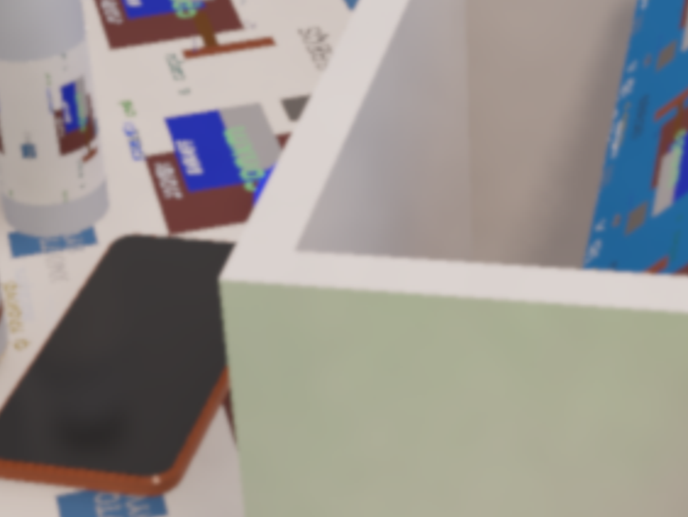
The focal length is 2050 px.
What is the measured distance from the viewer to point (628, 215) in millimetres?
530

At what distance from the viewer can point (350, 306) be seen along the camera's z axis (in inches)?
18.26

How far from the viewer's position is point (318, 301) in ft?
1.525

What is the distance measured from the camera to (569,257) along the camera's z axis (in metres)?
0.734

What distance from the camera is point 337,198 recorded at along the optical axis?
0.519m

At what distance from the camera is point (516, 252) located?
2.419 feet

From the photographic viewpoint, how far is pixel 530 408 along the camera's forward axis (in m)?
0.468

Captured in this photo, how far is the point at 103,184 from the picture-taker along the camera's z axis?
835 mm

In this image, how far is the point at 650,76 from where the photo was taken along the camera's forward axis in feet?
1.870
